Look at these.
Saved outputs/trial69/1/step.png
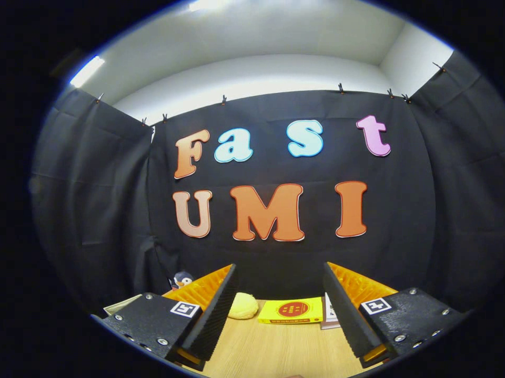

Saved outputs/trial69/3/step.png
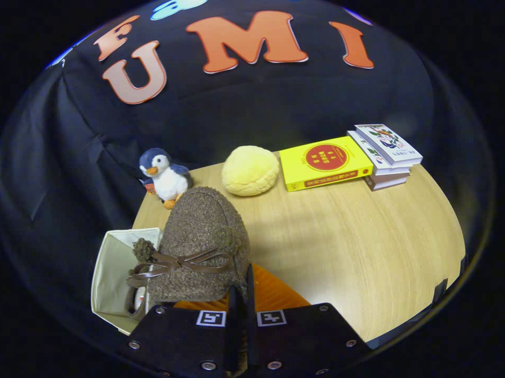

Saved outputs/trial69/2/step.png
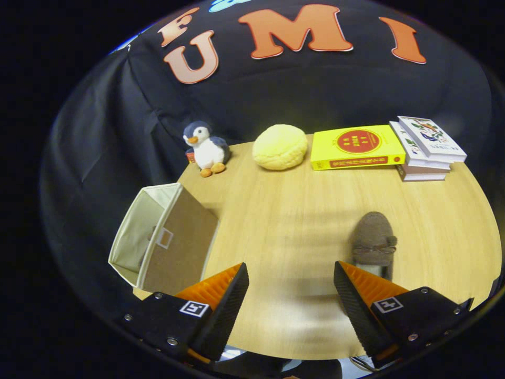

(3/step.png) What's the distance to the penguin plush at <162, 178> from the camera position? 19.8 inches
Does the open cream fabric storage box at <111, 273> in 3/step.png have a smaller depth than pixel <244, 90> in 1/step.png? yes
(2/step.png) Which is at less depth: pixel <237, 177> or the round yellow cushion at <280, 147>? the round yellow cushion at <280, 147>
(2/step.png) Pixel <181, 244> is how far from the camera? 13.1 inches
